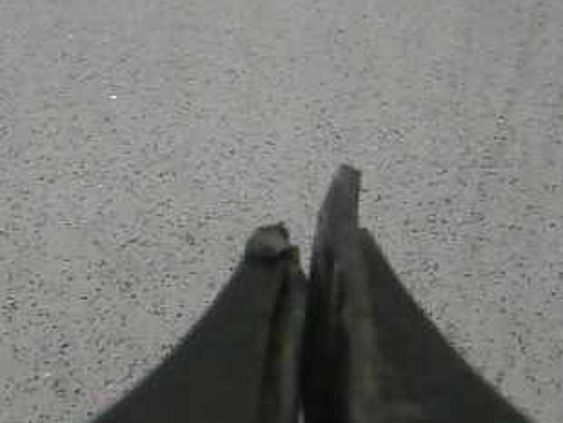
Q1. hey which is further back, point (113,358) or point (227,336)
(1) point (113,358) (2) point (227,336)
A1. (1)

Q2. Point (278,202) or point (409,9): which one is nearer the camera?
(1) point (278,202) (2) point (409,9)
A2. (1)

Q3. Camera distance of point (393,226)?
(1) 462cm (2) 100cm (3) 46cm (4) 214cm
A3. (3)

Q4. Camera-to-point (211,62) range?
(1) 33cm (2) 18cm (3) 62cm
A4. (3)

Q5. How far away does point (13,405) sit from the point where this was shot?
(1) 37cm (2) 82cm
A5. (1)

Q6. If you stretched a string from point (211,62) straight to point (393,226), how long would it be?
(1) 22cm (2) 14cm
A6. (1)

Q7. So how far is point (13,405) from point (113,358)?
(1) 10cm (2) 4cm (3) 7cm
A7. (2)

